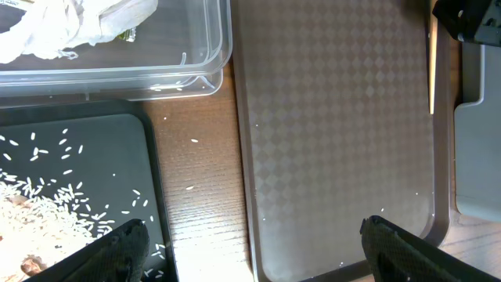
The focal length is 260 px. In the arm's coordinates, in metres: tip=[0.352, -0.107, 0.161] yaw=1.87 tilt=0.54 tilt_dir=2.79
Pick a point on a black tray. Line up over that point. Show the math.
Black tray: at (115, 168)
Spot straight below the gripper: (194, 169)
Gap right in the picture ≈ -0.071 m
Gap up in the picture ≈ 0.004 m
Picture right, in the arm's axes = (cos(yaw), sin(yaw)) = (cos(1.87), sin(1.87)) = (-0.295, 0.956)
Picture up, in the arm's axes = (-sin(yaw), cos(yaw)) = (-0.956, -0.295)
Move = gap right · picture right + gap up · picture up = -0.071 · (-0.295, 0.956) + 0.004 · (-0.956, -0.295) = (0.017, -0.069) m
Goal = tip + move = (0.352, -0.107) + (0.017, -0.069) = (0.369, -0.176) m
Length of the move = √(0.017² + (-0.069)²) = 0.071 m
Lined up already (within 0.02 m)? 0.071 ≥ 0.02, so no
